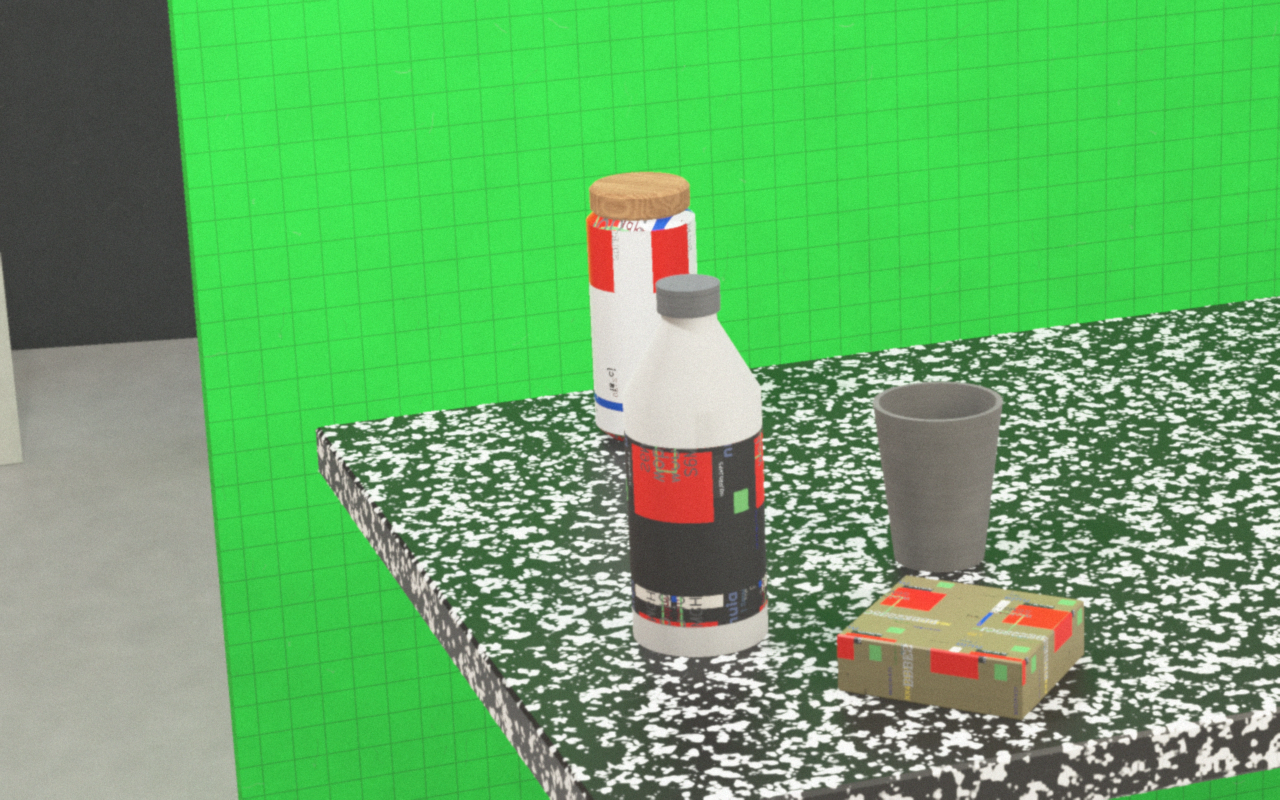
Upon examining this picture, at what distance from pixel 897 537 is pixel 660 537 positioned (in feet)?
0.54

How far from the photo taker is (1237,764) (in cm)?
138.2

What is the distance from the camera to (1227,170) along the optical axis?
2351mm

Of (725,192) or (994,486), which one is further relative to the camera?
(725,192)

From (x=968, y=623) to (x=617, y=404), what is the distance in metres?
0.40

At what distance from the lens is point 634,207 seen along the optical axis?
5.654 feet

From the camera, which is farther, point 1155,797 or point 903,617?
point 1155,797

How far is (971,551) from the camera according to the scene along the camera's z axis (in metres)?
1.56

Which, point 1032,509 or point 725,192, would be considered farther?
point 725,192

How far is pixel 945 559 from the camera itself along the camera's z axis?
155.4 centimetres

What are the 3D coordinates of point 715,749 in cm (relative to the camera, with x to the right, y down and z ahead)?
(3.3, 15.4, 136.4)

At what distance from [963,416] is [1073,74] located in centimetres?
76.7

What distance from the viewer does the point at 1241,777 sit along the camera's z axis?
2.51 metres

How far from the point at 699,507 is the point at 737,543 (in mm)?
28

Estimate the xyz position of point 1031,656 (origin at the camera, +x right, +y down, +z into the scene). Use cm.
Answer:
(17.5, 11.5, 138.0)

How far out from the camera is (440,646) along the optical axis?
2260 millimetres

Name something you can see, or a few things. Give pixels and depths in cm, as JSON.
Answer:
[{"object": "bottle", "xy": [695, 482], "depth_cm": 143.8}, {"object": "cup", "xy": [938, 470], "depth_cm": 153.3}]

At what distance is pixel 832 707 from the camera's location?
1.40m
